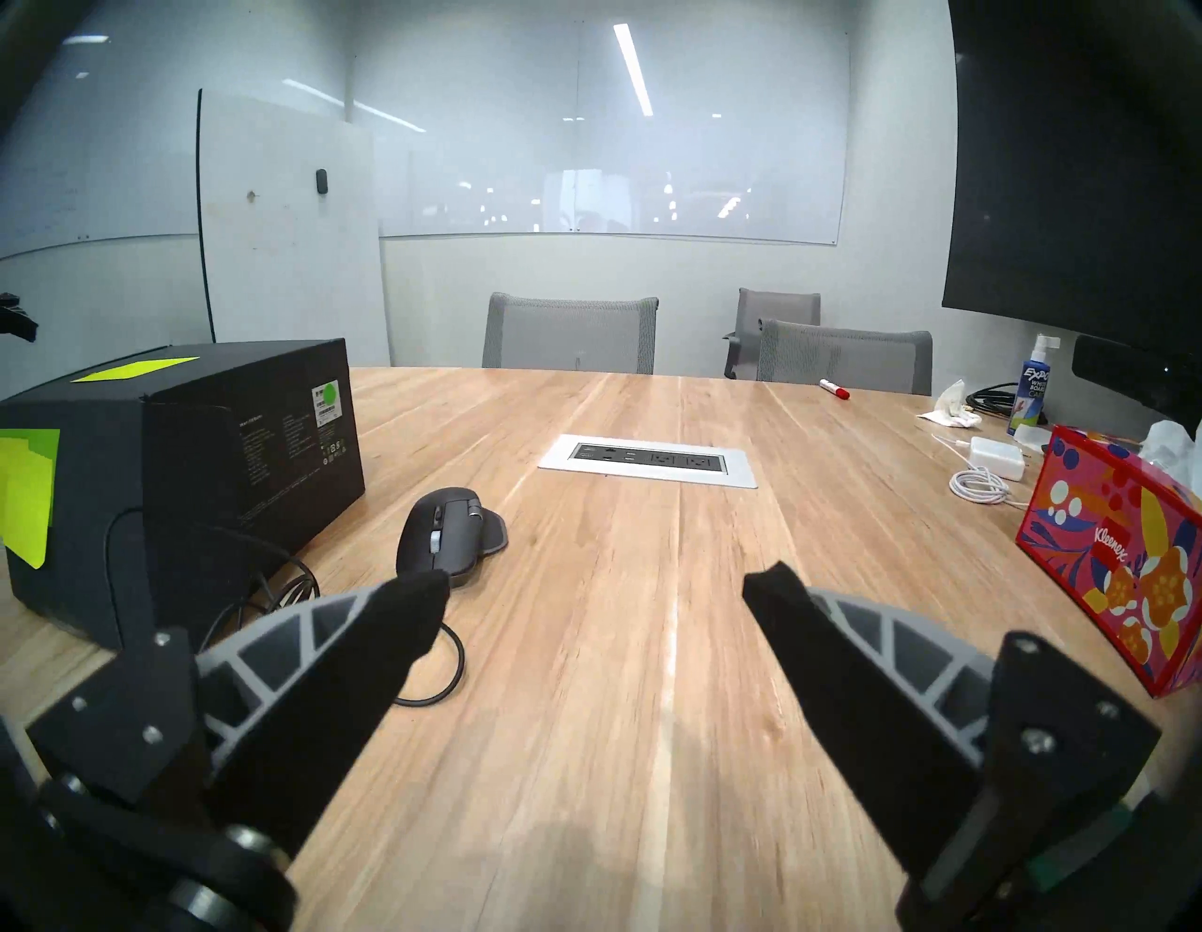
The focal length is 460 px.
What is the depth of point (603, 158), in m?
2.442
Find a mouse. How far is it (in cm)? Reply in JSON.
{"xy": [448, 532], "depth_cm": 31.8}
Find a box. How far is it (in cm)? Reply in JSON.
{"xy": [181, 441], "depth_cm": 22.1}
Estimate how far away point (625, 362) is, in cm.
112.9
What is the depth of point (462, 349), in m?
2.982
